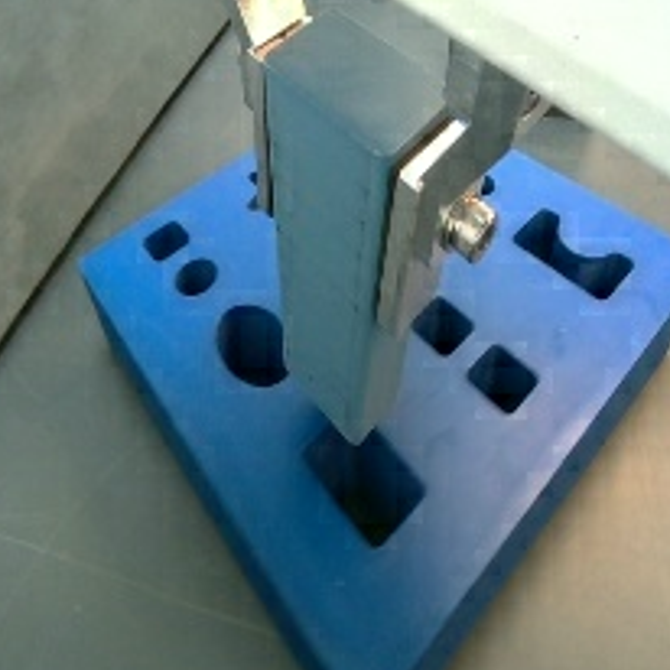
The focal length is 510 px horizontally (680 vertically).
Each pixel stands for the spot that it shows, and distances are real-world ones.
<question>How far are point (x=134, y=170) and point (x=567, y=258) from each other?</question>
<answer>About 0.332 m.</answer>
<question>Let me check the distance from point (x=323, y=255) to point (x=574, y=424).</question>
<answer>About 0.122 m.</answer>
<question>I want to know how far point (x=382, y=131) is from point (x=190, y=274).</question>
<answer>About 0.183 m.</answer>
